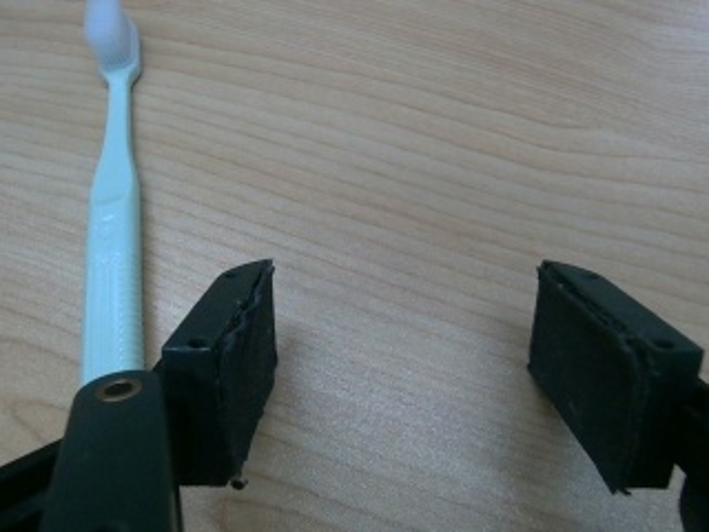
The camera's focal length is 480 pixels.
Q: Estimate depth: point (643, 495). Round it. Use a full sentence.
A: The estimated depth of point (643, 495) from the camera is 0.09 metres.
Q: Between the toothbrush located at (114, 222) and point (446, 129), what's closest to the camera? Use a full sentence.
A: Of the toothbrush located at (114, 222) and point (446, 129), the camera is closer to the toothbrush located at (114, 222).
Q: Now determine: point (47, 89) or point (639, 249), which is farther from the camera? Use a full sentence.
A: Comparing how far point (47, 89) and point (639, 249) are from the camera, the farther is point (47, 89).
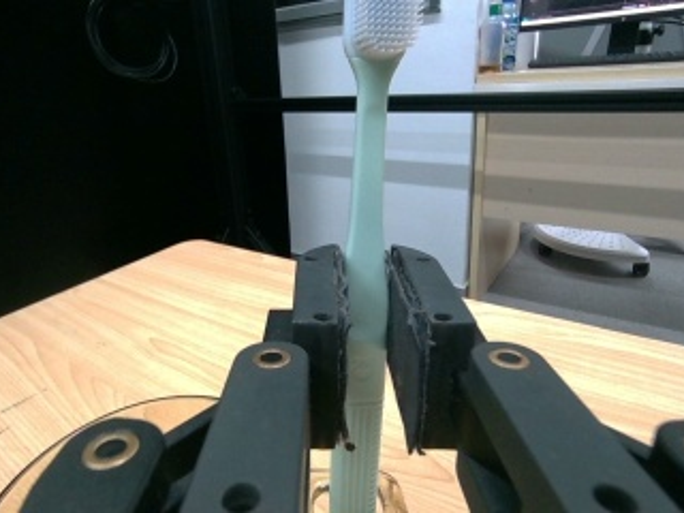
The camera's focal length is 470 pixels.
Q: Estimate depth: the pale green toothbrush located at (368, 193). Round it. Use a full sentence.
A: The estimated depth of the pale green toothbrush located at (368, 193) from the camera is 0.11 metres.
Q: Between point (116, 178) and point (584, 73), what's closest to the camera? Use a full sentence.
A: Of point (116, 178) and point (584, 73), the camera is closer to point (584, 73).
Q: Now determine: point (550, 201) or point (182, 325), which is farther from the camera? Use a full sentence.
A: Comparing how far point (550, 201) and point (182, 325) are from the camera, the farther is point (550, 201).
